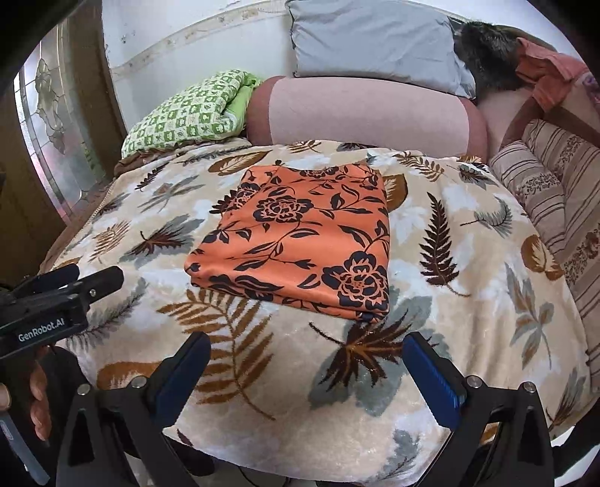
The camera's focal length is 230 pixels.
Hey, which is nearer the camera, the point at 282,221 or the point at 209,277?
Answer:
the point at 209,277
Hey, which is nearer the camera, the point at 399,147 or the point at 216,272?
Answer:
the point at 216,272
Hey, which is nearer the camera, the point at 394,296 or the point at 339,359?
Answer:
the point at 339,359
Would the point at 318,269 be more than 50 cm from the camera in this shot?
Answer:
no
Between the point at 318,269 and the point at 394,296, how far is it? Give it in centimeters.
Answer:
~10.0 cm
